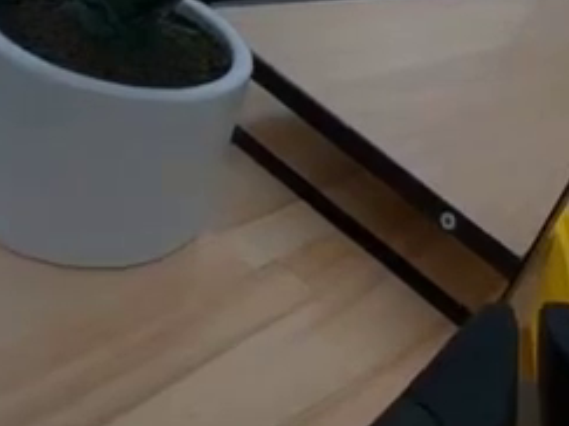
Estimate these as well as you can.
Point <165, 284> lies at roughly 0.291 m from the camera.
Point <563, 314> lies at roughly 0.094 m from the camera.
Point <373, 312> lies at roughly 0.305 m from the camera.
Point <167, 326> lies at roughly 0.273 m from the camera.
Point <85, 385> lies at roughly 0.247 m from the camera.
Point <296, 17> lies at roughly 0.427 m from the camera.
